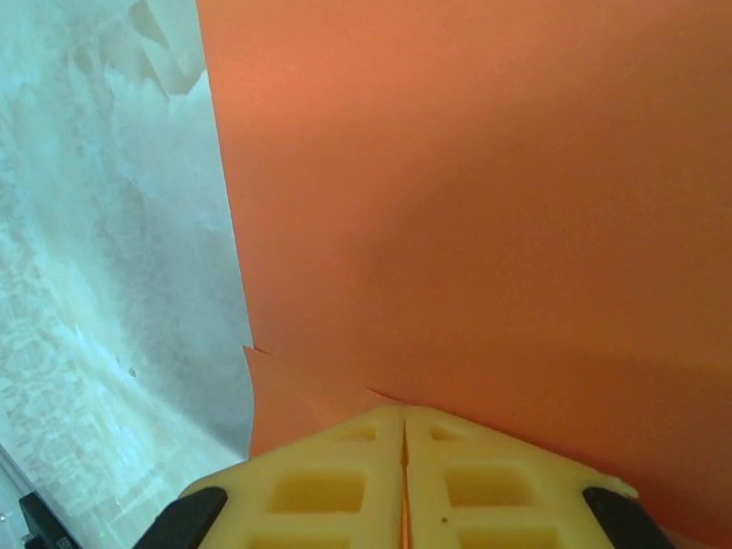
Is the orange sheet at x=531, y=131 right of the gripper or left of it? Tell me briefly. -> It's right for the orange sheet at x=531, y=131.
